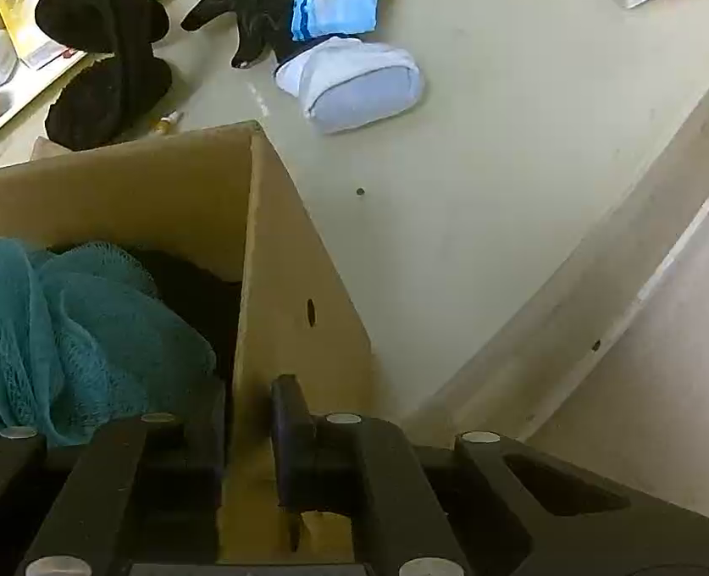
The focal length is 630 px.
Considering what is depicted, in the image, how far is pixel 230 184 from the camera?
0.694 ft

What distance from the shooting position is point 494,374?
34.9 centimetres

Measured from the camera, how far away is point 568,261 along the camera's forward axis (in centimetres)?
34.3

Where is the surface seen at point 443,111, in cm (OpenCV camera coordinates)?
(6.1, -11.5, 40.8)

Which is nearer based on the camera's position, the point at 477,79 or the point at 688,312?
the point at 477,79

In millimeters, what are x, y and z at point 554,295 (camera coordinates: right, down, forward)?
(114, 5, 350)

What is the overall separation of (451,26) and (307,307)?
12.95 inches

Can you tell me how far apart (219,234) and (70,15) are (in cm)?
32.2

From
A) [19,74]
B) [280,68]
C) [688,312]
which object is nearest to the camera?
[280,68]

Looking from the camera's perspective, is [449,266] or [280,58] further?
[280,58]

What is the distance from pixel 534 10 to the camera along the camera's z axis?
0.435m

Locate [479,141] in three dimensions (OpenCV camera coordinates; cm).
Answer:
(8.1, -9.1, 39.2)

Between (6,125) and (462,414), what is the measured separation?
46.2 cm

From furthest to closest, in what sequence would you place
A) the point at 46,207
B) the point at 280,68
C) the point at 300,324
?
the point at 280,68 → the point at 46,207 → the point at 300,324

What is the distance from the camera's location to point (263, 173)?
181 millimetres

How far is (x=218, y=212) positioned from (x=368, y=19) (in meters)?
0.262

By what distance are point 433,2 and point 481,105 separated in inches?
4.70

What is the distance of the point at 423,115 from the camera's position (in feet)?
1.348

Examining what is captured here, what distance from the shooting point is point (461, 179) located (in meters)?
0.382

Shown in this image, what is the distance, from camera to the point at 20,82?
0.527 metres

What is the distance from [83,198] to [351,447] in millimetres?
184

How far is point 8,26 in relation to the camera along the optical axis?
0.515 metres

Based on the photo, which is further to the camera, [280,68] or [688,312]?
[688,312]
